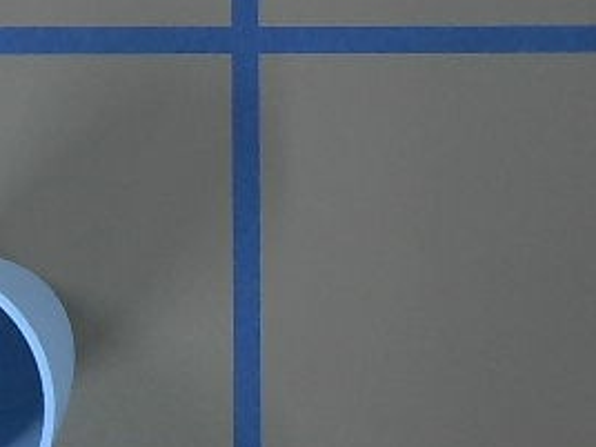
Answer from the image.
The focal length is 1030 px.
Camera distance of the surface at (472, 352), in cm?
39.1 centimetres
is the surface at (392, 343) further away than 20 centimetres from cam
yes
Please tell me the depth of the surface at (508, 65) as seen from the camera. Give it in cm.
38.3 centimetres
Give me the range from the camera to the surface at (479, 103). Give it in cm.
38.4 centimetres
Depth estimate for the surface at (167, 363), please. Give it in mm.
384 millimetres
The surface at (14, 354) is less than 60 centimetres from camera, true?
yes
